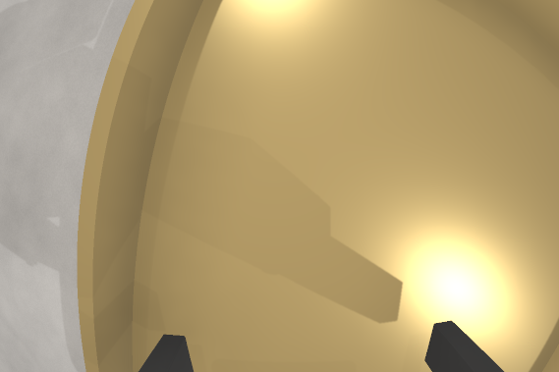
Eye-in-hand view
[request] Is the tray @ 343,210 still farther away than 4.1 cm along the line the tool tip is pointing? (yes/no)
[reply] no
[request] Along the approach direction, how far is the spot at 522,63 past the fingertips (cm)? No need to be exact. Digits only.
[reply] 2
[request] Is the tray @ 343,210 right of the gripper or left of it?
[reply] right
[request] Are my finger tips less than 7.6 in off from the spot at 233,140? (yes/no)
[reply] yes
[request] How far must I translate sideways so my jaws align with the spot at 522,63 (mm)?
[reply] right 108
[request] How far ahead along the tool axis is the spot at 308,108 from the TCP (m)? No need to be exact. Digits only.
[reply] 0.02
